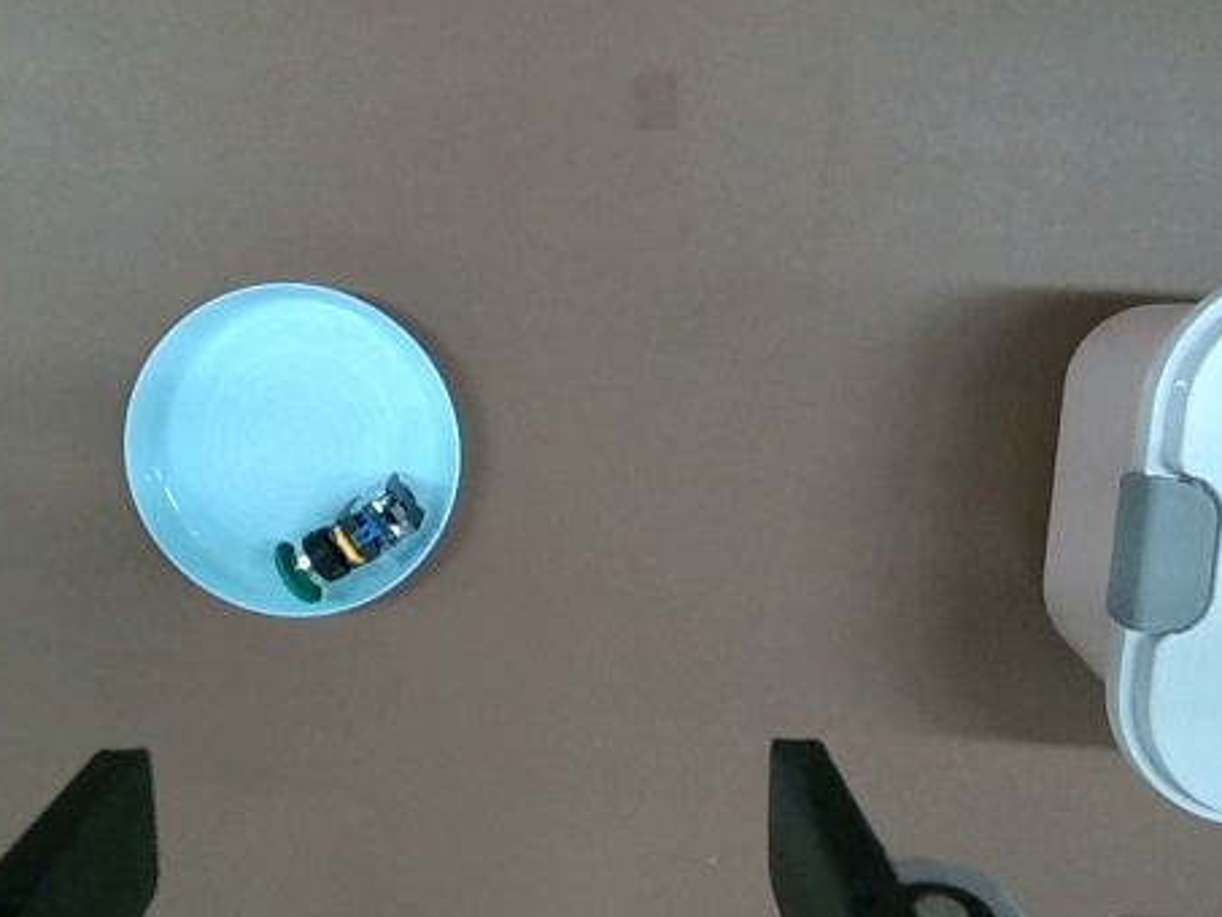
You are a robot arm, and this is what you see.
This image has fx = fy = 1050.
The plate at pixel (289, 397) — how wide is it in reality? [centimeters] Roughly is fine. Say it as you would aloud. Eighteen centimetres
